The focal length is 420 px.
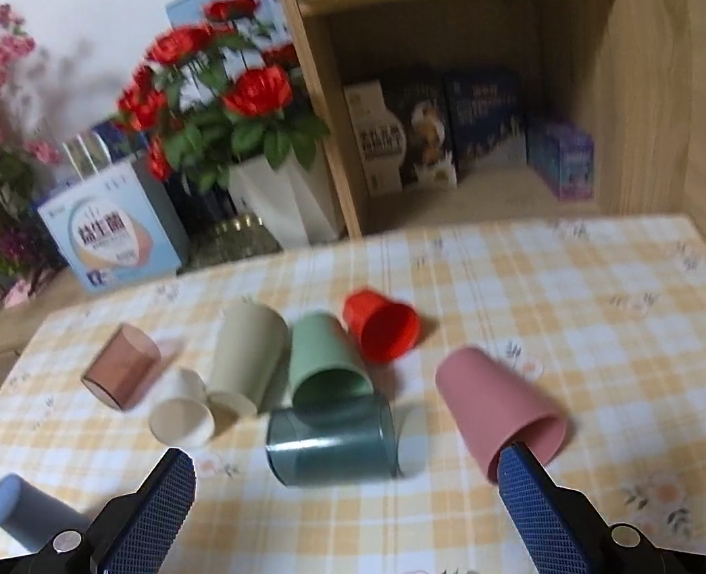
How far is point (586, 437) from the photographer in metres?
0.298

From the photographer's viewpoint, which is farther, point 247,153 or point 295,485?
point 247,153

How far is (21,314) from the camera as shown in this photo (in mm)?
902

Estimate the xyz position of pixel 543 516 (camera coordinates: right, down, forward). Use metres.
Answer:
(0.045, 0.051, 0.078)

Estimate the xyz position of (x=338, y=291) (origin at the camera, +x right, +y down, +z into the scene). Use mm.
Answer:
(-18, 6, 542)

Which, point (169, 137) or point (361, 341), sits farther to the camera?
point (169, 137)

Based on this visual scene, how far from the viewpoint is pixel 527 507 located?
8.7 cm

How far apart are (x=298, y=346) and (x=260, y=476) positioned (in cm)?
12.5

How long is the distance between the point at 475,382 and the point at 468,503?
0.312 feet

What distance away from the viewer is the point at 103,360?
1.442ft

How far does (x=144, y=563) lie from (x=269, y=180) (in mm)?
560

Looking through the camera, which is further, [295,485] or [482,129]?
[482,129]

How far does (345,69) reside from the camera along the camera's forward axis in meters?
0.787

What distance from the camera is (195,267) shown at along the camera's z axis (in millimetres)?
763

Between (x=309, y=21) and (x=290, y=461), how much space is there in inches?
20.08

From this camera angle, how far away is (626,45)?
1.341 feet

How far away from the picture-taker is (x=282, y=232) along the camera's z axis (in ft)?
2.182

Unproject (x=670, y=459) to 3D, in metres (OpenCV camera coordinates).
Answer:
(0.271, 0.133, 0.254)

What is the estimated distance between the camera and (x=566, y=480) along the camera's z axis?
273 millimetres

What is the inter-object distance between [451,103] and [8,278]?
1450 millimetres

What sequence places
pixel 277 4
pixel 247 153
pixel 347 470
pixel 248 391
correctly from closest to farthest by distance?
pixel 347 470 → pixel 248 391 → pixel 247 153 → pixel 277 4

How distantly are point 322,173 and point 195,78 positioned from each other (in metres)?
0.240

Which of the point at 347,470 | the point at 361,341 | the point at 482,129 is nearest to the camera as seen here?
the point at 347,470
